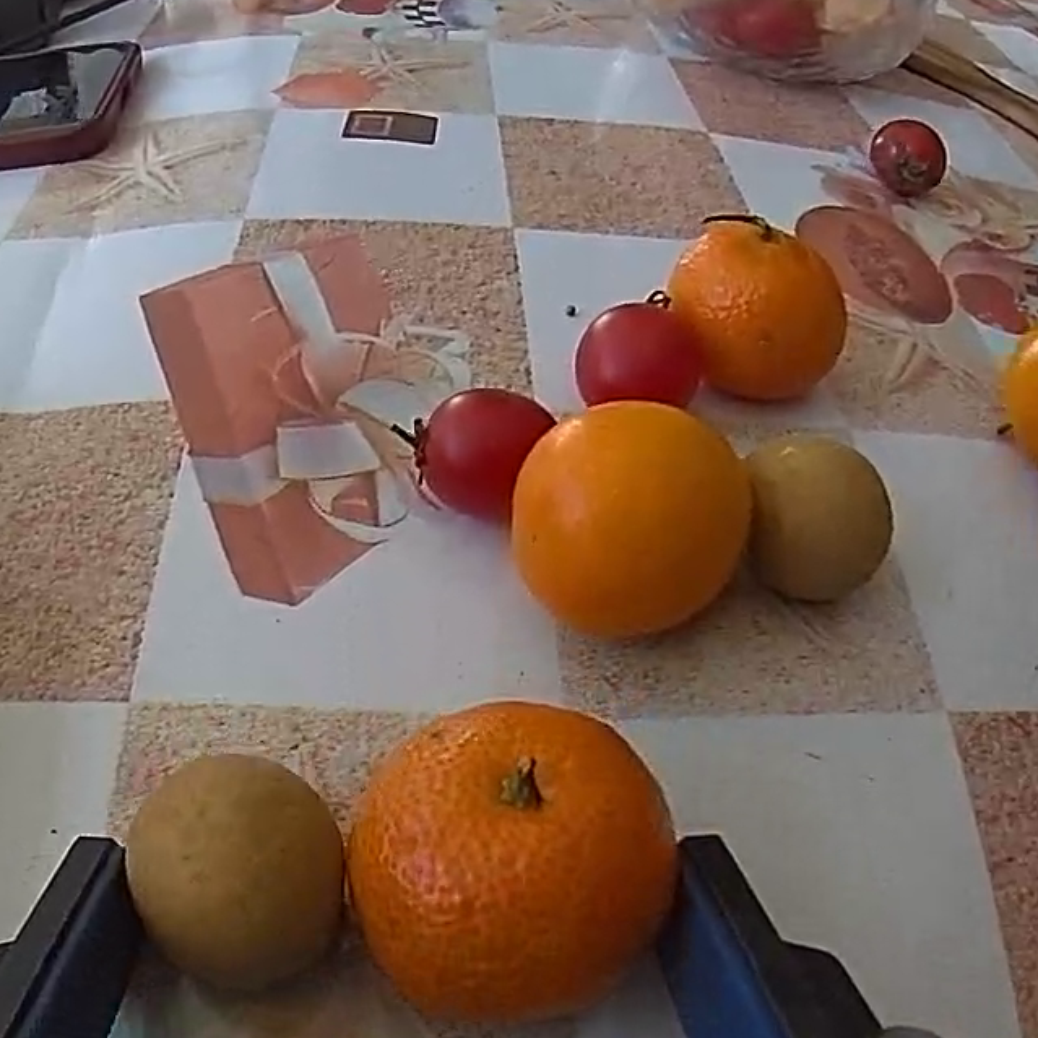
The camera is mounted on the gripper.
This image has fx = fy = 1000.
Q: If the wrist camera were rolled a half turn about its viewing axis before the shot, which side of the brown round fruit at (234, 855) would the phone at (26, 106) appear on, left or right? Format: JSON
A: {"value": "right"}
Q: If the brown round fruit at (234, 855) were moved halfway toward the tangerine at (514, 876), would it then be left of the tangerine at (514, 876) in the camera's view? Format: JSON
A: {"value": "yes"}
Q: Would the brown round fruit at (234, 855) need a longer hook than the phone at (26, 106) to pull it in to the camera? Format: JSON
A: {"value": "no"}
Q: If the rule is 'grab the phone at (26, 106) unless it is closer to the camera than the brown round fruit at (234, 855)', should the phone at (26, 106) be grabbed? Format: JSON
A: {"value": "yes"}
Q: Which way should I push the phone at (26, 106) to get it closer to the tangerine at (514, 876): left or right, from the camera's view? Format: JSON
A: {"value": "right"}
